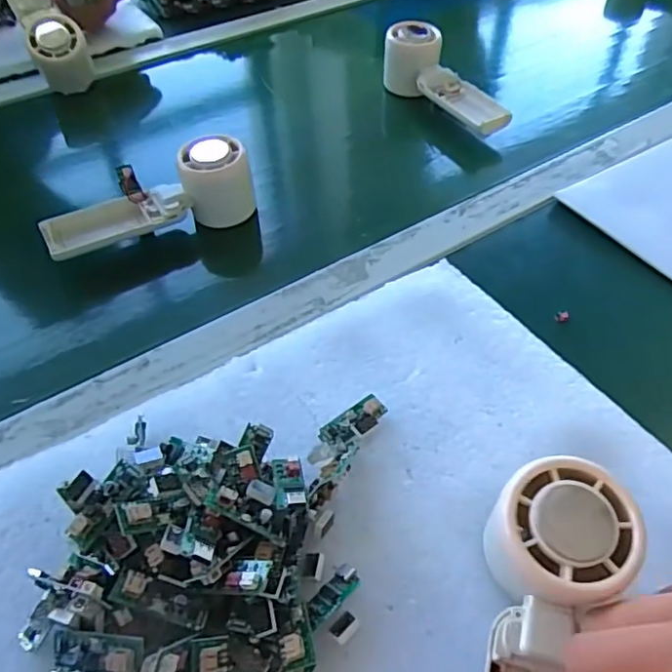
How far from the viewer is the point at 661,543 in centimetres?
27.2

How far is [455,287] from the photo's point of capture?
37.9 cm

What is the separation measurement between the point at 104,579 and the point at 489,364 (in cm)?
23.2

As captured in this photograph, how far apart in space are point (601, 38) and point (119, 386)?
1044mm

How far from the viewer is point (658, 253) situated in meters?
0.437

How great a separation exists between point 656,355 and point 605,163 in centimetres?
22.4

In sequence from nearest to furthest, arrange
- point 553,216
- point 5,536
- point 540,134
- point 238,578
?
point 238,578 < point 5,536 < point 553,216 < point 540,134

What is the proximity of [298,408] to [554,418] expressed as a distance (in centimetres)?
14.2

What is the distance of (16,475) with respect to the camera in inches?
11.24

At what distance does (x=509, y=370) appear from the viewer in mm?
339

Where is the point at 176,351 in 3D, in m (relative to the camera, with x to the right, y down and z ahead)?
(-0.106, 0.011, 0.380)

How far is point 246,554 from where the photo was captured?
0.241m

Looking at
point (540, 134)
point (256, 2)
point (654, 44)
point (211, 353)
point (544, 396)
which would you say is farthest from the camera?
point (654, 44)

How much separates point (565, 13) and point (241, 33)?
601 millimetres

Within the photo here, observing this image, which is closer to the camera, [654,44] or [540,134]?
[540,134]

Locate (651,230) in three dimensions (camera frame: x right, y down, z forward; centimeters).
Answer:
(25.2, -8.4, 45.4)

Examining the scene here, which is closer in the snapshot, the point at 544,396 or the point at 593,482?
the point at 593,482

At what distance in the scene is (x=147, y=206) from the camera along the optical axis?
1.495ft

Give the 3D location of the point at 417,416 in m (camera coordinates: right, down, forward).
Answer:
(0.046, 0.045, 0.316)

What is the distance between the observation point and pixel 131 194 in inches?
18.03

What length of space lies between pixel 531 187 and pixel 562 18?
0.716 meters

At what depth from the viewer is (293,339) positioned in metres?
0.353

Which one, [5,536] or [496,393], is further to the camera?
[496,393]
